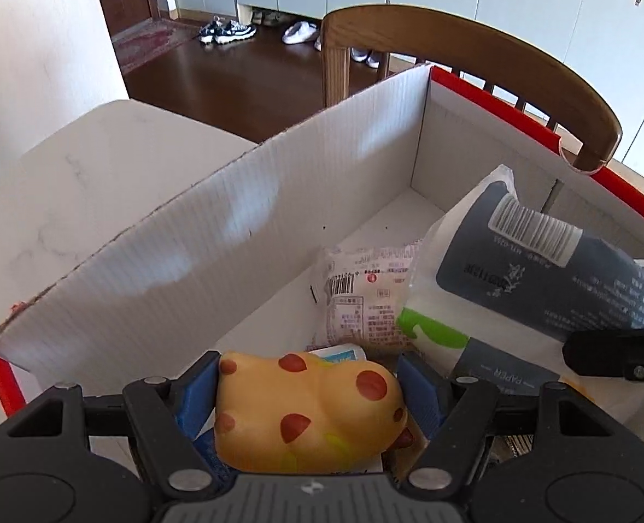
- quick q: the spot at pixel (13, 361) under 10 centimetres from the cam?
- No.
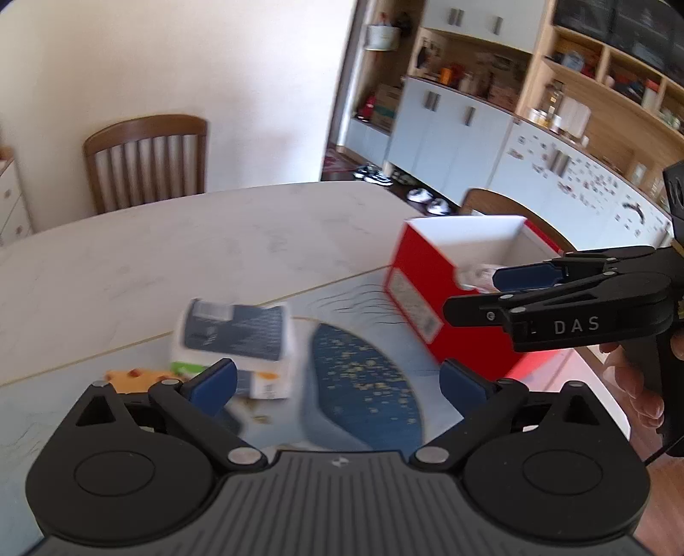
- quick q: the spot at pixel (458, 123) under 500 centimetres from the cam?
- Yes.
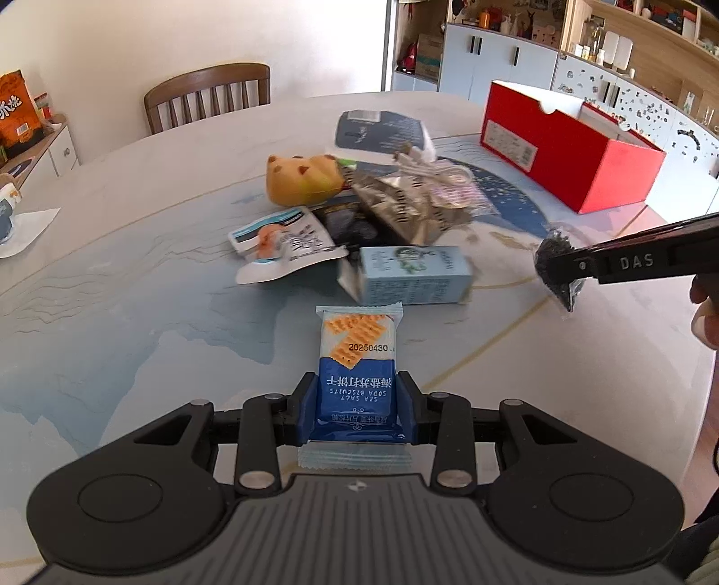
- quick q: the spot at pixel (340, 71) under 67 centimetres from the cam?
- No.
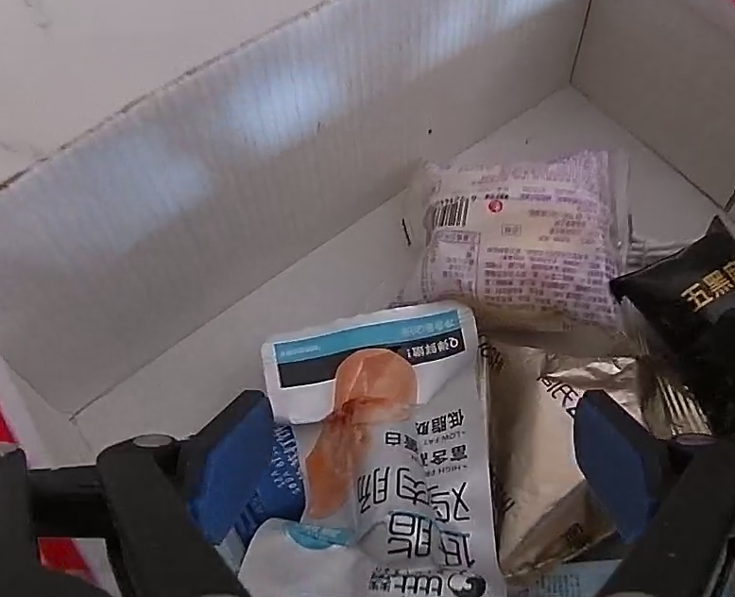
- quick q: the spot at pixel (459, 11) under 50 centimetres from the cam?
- Yes.
